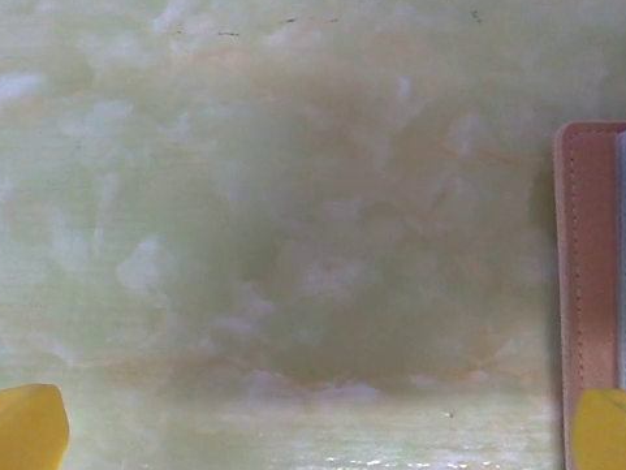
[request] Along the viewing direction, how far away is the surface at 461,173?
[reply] 13.7cm
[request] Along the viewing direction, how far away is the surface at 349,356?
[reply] 13.6cm
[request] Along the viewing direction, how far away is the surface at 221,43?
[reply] 13.6cm
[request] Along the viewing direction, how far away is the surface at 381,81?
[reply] 13.7cm
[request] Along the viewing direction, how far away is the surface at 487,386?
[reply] 13.7cm
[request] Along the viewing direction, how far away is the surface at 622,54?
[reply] 13.8cm
